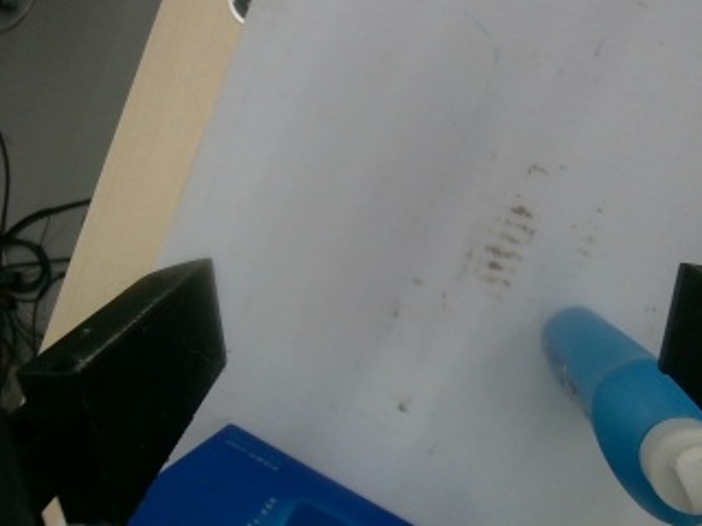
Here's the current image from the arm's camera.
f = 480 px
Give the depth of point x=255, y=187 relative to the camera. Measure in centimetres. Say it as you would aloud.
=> forty centimetres
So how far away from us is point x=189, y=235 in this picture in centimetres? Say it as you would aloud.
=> forty-two centimetres
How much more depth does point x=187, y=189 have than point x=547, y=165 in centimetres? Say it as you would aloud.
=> seven centimetres
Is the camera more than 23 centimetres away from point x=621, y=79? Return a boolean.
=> true
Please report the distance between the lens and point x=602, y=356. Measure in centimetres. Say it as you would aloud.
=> twenty-three centimetres
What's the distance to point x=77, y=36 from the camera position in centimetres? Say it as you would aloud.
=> one hundred twenty-nine centimetres
